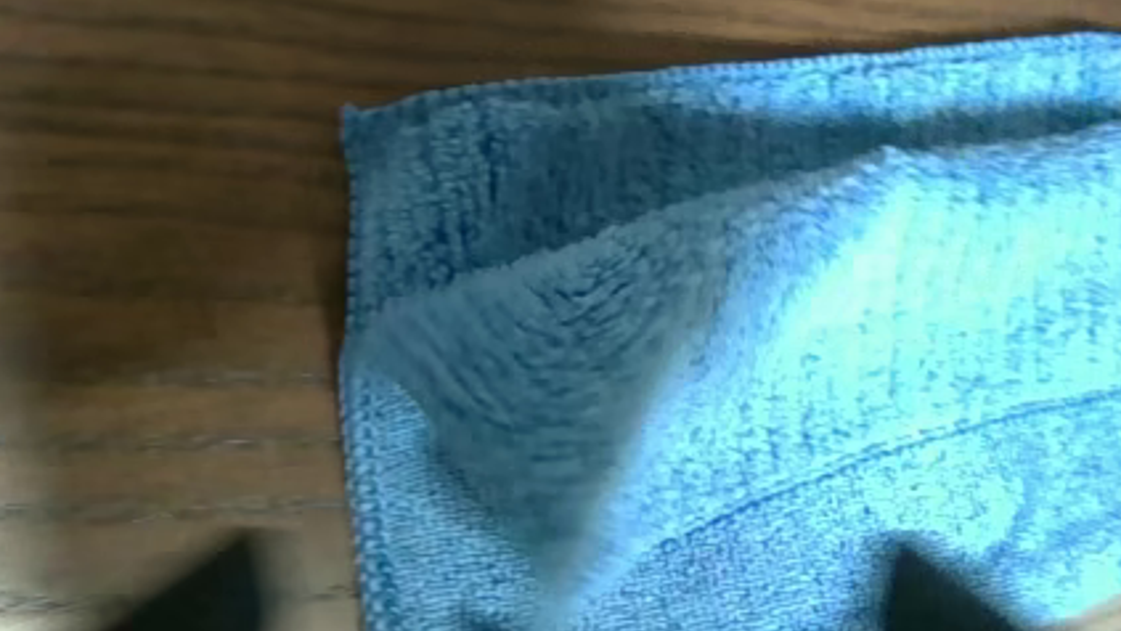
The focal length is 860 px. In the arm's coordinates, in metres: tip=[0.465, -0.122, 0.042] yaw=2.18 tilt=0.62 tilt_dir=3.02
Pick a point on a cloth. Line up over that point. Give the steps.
Cloth: at (955, 295)
Where the gripper would land: (448, 487)
Gap right in the image ≈ 0.097 m
Gap up in the image ≈ 0.029 m
Image right, in the arm's axes = (cos(yaw), sin(yaw)) = (cos(2.18), sin(2.18)) = (-0.572, 0.820)
Image up, in the arm's axes = (-sin(yaw), cos(yaw)) = (-0.820, -0.572)
Move = gap right × image right + gap up × image up = 0.097 × (-0.572, 0.820) + 0.029 × (-0.820, -0.572) = (-0.079, 0.063) m
New position = tip + move = (0.465, -0.122) + (-0.079, 0.063) = (0.386, -0.059) m
Length of the move = √((-0.079)² + 0.063²) = 0.101 m
Lined up before moving (within 0.02 m)? 0.101 ≥ 0.02, so no
